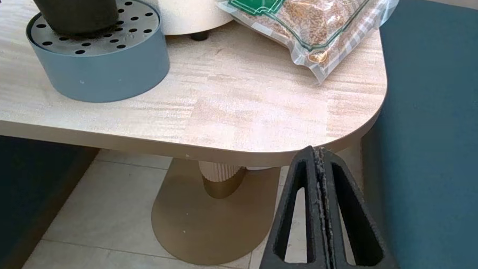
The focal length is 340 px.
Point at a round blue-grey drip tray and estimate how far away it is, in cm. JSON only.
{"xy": [104, 66], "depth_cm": 30.2}
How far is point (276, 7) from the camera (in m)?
0.374
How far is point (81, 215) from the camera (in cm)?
106.7
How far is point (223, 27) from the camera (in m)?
0.439
